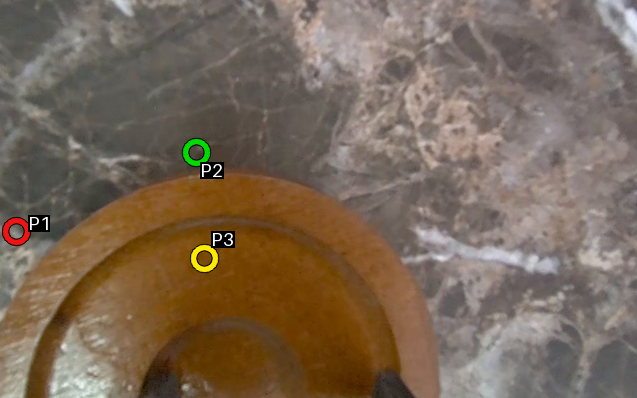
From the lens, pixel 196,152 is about 9 centimetres away.
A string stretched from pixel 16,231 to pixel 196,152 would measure 5 centimetres.
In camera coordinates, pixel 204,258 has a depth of 9 centimetres.
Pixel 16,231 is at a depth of 8 centimetres.
